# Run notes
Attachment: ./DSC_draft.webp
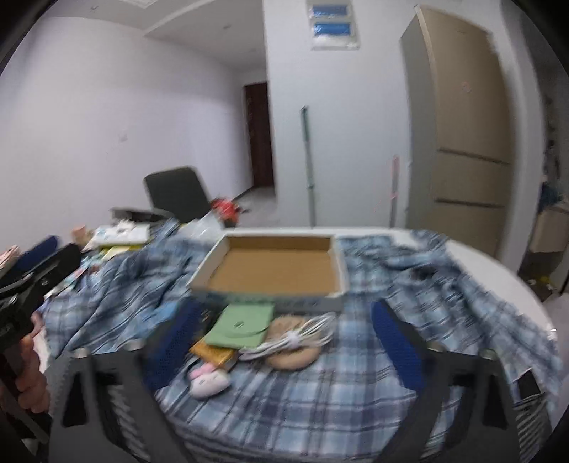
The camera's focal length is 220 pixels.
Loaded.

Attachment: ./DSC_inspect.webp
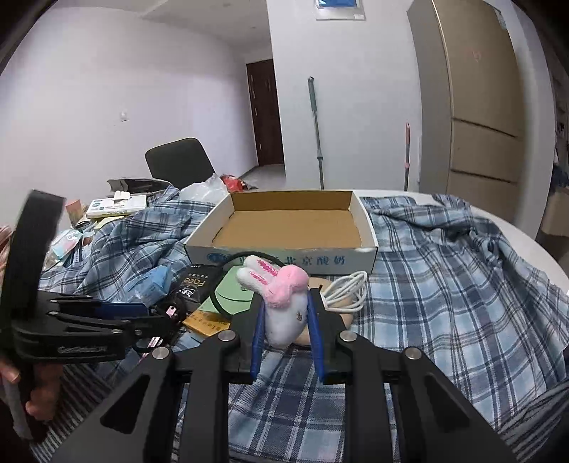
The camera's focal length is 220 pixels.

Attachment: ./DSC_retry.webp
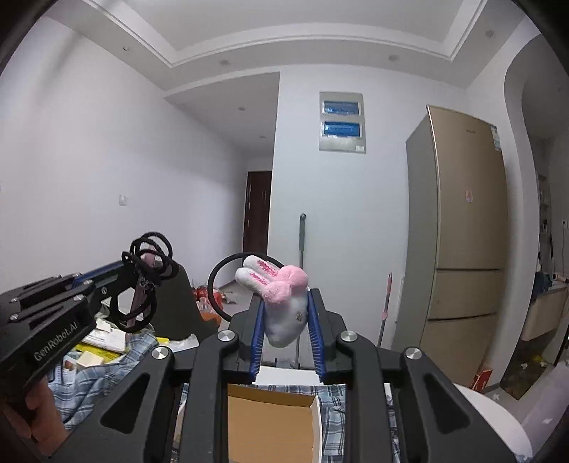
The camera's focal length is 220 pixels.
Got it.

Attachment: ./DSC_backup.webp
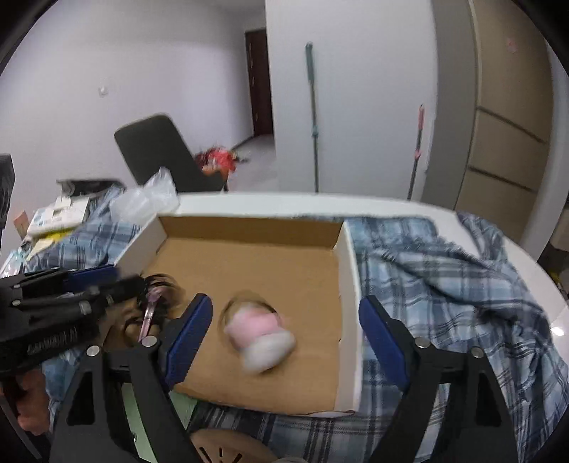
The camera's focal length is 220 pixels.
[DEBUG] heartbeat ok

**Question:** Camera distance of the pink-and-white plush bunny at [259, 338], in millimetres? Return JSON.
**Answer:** {"answer_mm": 146}

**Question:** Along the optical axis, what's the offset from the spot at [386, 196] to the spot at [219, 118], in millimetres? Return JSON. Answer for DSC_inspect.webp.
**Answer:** {"answer_mm": 2276}

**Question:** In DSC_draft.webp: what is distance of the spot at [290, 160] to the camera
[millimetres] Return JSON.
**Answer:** {"answer_mm": 1433}

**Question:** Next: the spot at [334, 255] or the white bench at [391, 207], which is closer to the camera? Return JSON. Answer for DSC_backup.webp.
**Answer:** {"answer": "spot at [334, 255]"}

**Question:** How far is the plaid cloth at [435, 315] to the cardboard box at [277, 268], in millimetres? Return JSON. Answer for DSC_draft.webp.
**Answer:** {"answer_mm": 296}

